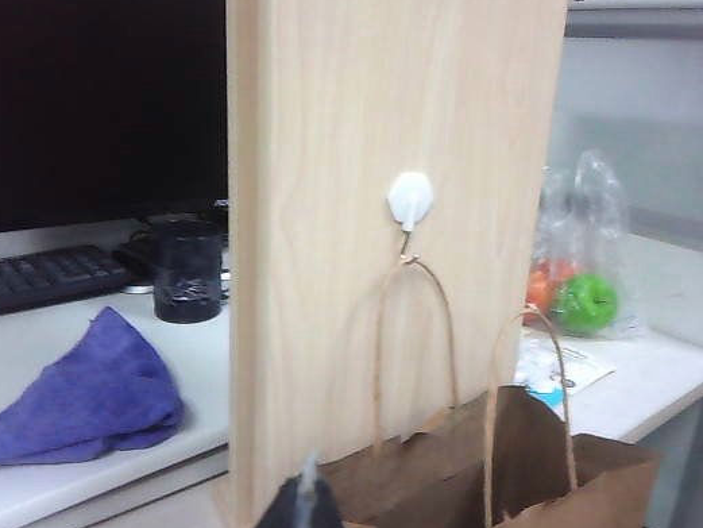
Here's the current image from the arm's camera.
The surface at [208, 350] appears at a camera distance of 0.625 m.
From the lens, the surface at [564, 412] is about 0.587 m away.
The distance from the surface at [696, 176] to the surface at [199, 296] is 0.664 m.
